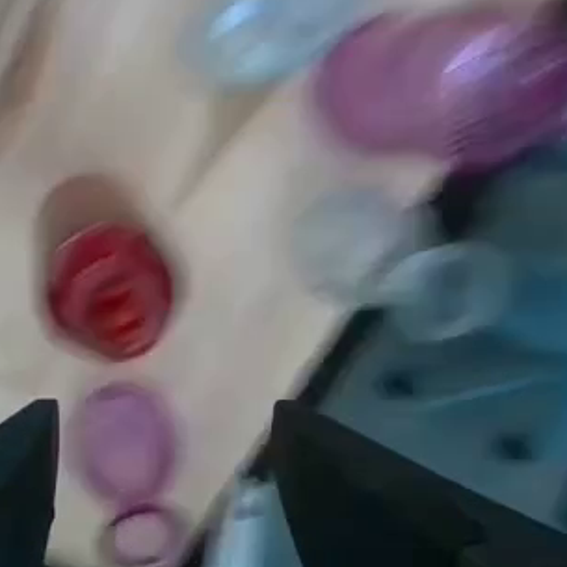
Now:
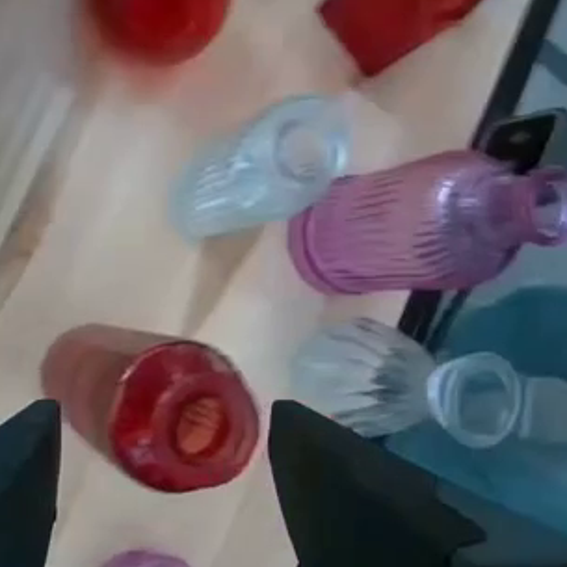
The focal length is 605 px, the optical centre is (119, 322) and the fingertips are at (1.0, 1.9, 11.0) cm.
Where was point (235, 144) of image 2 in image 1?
out of view
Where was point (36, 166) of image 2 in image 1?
[29, 7]
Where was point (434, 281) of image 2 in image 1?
[449, 154]
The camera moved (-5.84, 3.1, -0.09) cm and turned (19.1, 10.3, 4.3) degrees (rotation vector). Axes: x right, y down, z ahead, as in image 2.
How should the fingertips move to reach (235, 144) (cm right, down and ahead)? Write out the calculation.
Same point in image 1: out of view, so can't triangulate
Estimated depth ≈ 25.9 cm
Right of the camera = (x − centre x) × depth ÷ focal length = (235 − 119) × 25.9 ÷ 605 = 5.0 cm
Down from the camera = (y − centre y) × depth ÷ focal length = (144 − 322) × 25.9 ÷ 605 = -7.6 cm
From the fingertips = (right, down, depth) − fingertips = (5.0, -7.6, 25.9) − (1.0, 1.9, 11.0) = (4.0, -9.5, 14.9) cm
Between the fingers? no
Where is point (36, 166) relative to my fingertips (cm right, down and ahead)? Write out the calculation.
Same point in image 1: (29, 7)
Lens distortion: small
With the camera's turn undone = (29, 7) rotated by (-19.1, -10.3, -4.3) degrees = (-87, 236)
Shift in x = -87 − 36 = -123 px
Pixels from centre = -87 − 119 = -206 px
Depth = (focal length × move right − pixels from centre × move ahead) ÷ shift = (605 × (-5.84) − (-206) × (-0.09)) ÷ (-123) = (-3533.2 − 18.54) ÷ (-123) = -3551.74 ÷ (-123) = 28.9 cm
Right of the camera = (x − centre x) × depth ÷ focal length = (36 − 119) × 28.9 ÷ 605 = -4.0 cm
Down from the camera = (y − centre y) × depth ÷ focal length = (166 − 322) × 28.9 ÷ 605 = -7.5 cm
From the fingertips = (right, down, depth) − fingertips = (-4.0, -7.5, 28.9) − (1.0, 1.9, 11.0) = (-5.0, -9.4, 17.9) cm
Between the fingers? no
